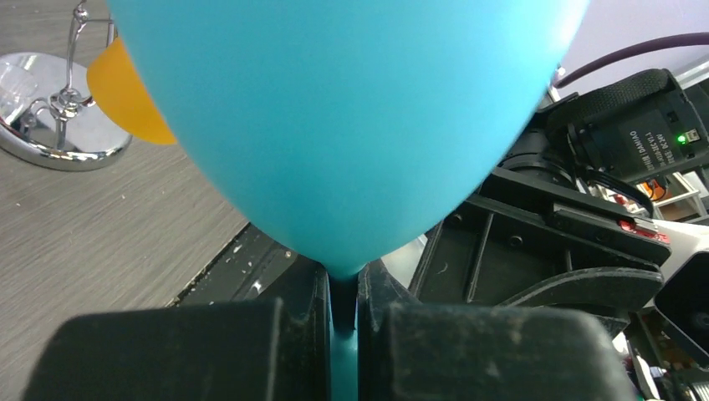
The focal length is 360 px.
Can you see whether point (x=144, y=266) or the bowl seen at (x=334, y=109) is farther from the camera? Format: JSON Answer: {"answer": "point (x=144, y=266)"}
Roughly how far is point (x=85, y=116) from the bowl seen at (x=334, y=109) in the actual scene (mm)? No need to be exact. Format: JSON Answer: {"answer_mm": 479}
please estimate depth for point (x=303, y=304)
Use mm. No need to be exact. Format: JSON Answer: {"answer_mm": 78}
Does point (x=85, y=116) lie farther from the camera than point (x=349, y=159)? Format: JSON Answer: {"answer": true}
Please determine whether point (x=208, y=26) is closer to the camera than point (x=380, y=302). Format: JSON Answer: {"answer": true}
